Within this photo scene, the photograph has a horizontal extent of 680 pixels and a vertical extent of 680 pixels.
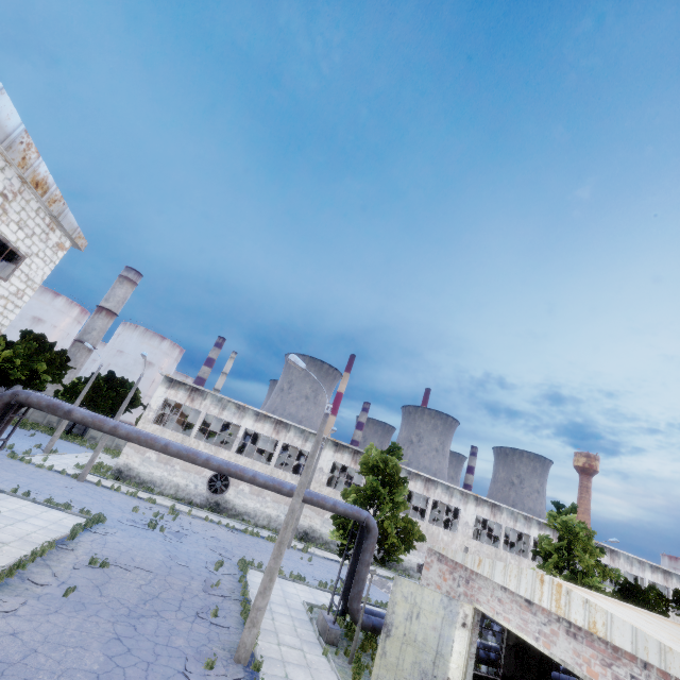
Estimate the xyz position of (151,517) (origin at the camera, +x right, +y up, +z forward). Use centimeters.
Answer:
(-1283, -1210, 2312)

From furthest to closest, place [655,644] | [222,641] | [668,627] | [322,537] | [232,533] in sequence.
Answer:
1. [322,537]
2. [232,533]
3. [222,641]
4. [668,627]
5. [655,644]

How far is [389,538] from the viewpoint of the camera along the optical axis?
59.3 ft

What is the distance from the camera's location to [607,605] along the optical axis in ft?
28.3

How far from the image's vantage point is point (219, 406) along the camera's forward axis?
3406 cm

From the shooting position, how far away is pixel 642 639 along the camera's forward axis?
7219 millimetres

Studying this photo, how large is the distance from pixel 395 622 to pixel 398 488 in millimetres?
8619

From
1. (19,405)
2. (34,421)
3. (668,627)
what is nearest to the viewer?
(668,627)

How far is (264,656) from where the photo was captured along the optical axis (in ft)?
39.3

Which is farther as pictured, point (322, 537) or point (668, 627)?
point (322, 537)

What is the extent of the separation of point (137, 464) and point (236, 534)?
11607 mm

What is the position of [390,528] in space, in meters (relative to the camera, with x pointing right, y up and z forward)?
(2.68, -10.01, 18.05)

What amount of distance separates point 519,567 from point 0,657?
13795 mm

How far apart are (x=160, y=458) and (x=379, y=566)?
23951 mm

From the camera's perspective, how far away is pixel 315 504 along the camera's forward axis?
1605cm

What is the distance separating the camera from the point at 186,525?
2425 cm

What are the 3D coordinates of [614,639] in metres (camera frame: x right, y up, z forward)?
(6.18, -6.72, 7.64)

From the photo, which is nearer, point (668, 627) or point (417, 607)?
point (668, 627)

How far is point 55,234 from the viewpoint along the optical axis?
12.3 meters

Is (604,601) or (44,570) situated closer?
(604,601)

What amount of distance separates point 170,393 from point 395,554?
25.5 meters

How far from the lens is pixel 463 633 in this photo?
11.4 m

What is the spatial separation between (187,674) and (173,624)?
107 inches
